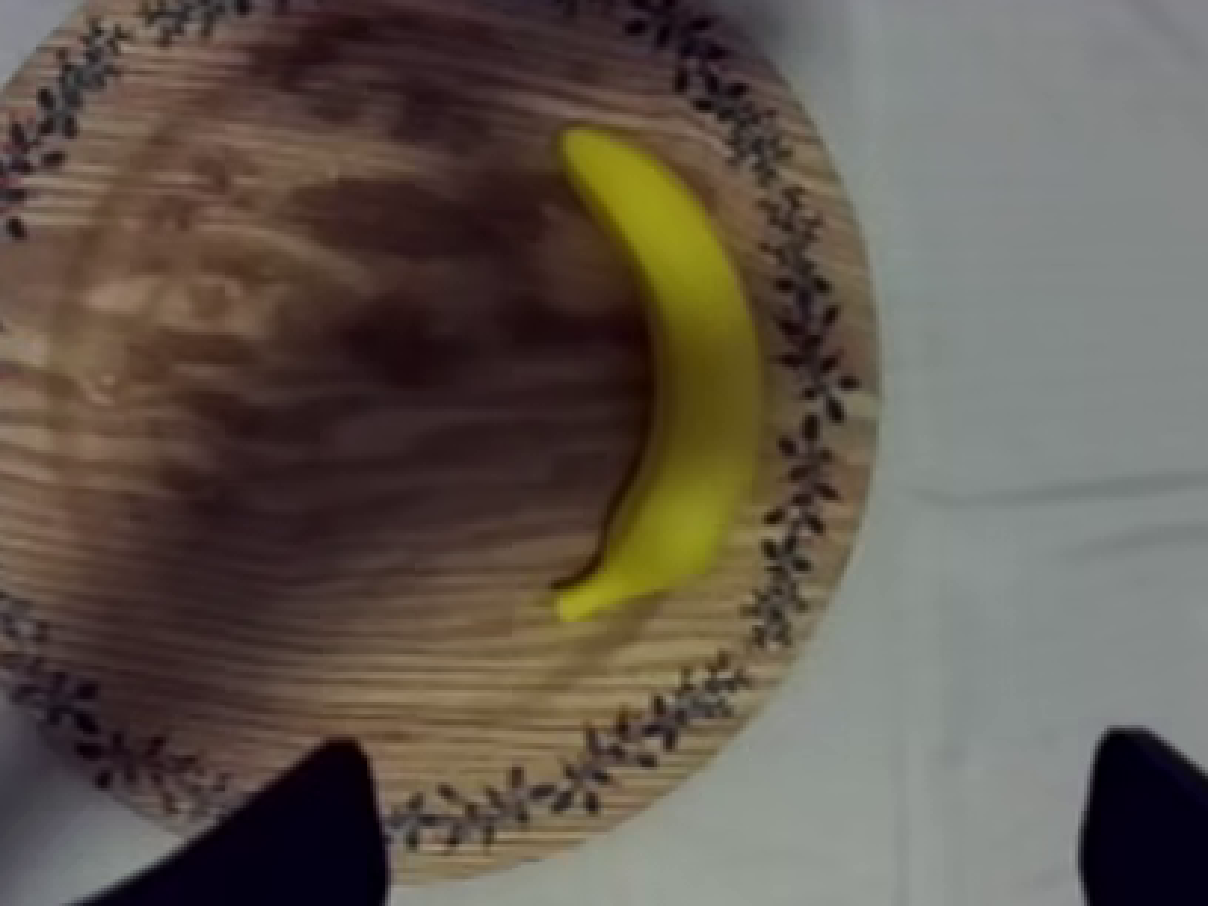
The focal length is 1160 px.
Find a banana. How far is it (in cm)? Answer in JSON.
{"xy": [697, 374], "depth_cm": 32.8}
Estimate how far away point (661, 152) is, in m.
0.342
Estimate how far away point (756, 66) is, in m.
0.344
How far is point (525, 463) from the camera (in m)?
0.346
